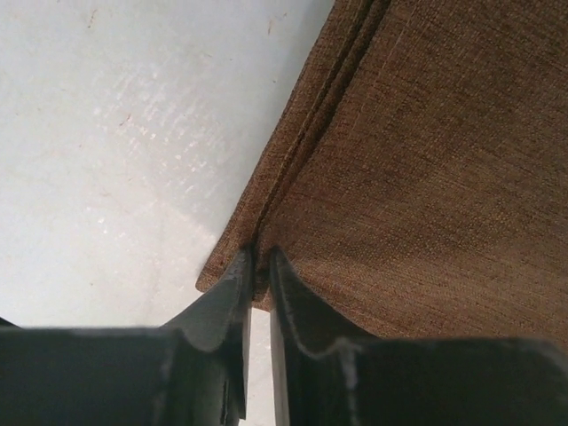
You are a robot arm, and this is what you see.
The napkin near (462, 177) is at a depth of 13.4 cm.
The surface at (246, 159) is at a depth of 13.3 cm.
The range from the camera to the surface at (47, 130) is 12.5 cm.
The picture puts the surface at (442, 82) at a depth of 11.8 cm.
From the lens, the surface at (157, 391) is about 3.0 cm away.
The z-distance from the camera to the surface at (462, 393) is 3.1 cm.
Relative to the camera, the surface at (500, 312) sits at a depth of 16.6 cm.
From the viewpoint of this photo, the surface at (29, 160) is 13.1 cm away.
